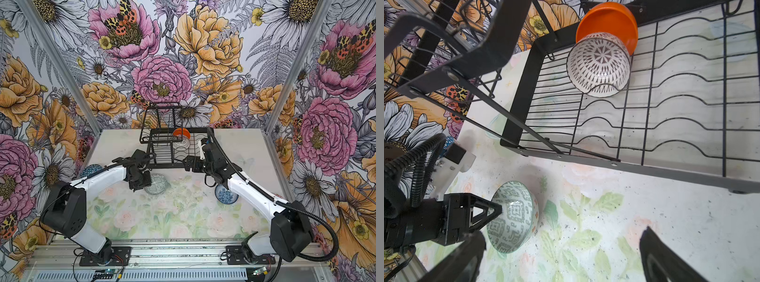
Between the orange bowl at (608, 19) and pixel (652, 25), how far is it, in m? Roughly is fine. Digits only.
0.09

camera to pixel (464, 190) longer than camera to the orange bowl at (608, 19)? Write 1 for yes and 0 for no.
1

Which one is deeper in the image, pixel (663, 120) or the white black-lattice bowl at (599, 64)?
white black-lattice bowl at (599, 64)

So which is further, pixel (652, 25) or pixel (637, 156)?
pixel (652, 25)

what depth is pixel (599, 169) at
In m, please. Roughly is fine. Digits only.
0.29

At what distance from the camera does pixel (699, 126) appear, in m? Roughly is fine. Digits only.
0.24

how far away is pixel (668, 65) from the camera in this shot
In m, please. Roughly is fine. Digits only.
0.28

